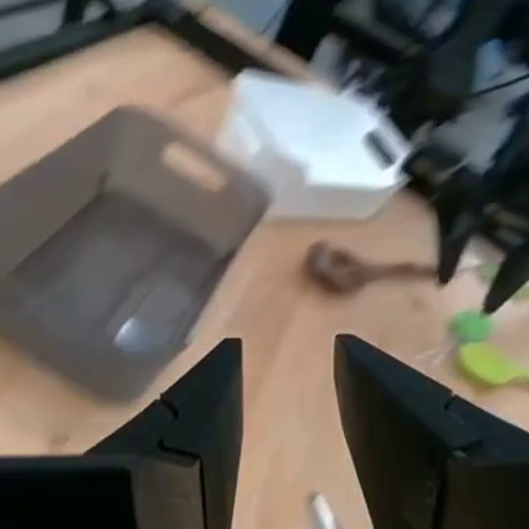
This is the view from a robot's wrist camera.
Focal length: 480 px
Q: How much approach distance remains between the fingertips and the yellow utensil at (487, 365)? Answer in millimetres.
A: 309
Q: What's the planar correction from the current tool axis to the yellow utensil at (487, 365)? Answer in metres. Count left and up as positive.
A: (-0.230, -0.191)
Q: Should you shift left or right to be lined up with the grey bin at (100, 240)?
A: left
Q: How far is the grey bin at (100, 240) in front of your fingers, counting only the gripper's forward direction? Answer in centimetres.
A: 26.5
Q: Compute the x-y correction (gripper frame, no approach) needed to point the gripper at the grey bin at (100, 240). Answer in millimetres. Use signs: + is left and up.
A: (122, -51)
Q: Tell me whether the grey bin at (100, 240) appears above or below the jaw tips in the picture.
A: above
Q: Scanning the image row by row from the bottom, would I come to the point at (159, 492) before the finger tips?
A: yes
